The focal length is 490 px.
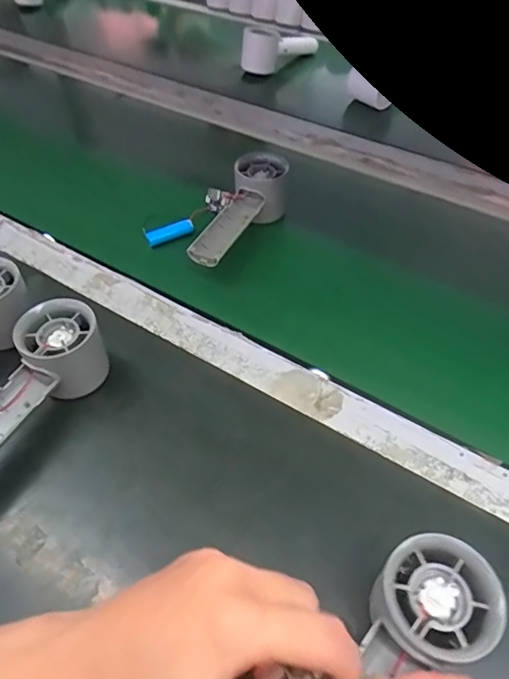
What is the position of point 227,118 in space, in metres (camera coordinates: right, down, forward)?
(-0.038, -0.316, 0.694)

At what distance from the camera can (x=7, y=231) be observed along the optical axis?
0.507m

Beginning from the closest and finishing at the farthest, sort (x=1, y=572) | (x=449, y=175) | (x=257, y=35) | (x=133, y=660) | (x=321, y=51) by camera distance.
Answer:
(x=133, y=660)
(x=1, y=572)
(x=449, y=175)
(x=257, y=35)
(x=321, y=51)

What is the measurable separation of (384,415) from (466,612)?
150 millimetres

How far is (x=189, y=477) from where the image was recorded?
34.3cm

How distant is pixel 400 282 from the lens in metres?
0.659

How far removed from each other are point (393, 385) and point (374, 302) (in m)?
0.123

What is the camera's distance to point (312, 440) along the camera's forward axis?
360 millimetres

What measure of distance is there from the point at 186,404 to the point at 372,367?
37.9 cm

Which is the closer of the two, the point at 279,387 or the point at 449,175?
the point at 279,387

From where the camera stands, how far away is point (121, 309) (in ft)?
1.455

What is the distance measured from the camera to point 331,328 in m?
0.670

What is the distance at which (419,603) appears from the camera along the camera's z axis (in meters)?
0.250

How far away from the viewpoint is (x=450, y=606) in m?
0.250

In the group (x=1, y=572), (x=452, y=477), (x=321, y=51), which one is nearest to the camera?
(x=1, y=572)

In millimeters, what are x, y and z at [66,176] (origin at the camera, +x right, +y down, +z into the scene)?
(-519, -450, 1343)

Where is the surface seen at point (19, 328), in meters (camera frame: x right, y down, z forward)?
(-0.171, -0.008, 0.354)

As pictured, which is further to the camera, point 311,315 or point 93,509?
point 311,315

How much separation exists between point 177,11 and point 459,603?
1.423 metres

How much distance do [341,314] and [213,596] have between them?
0.502m

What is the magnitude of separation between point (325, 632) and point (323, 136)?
0.584 m

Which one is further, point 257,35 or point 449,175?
point 257,35

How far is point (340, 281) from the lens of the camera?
25.44 inches
